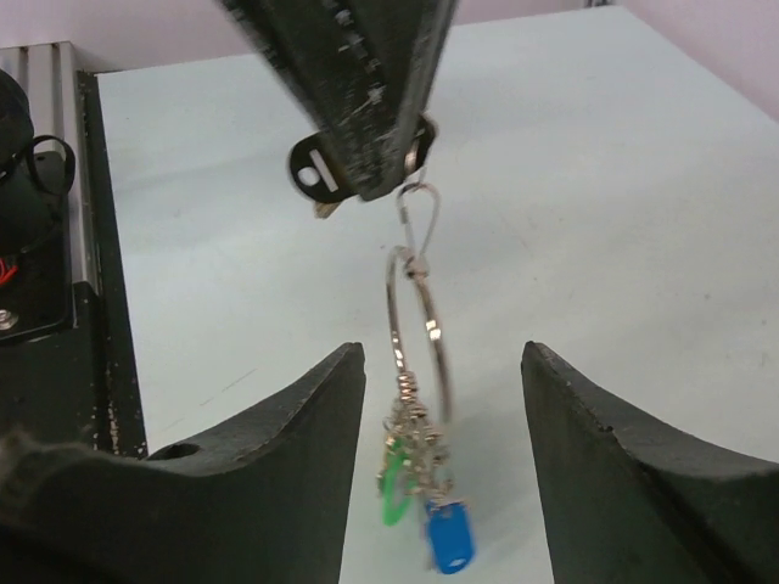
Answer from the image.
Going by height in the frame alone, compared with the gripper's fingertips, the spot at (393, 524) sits lower.
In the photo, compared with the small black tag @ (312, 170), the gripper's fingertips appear lower.
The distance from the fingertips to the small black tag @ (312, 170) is 7 centimeters.
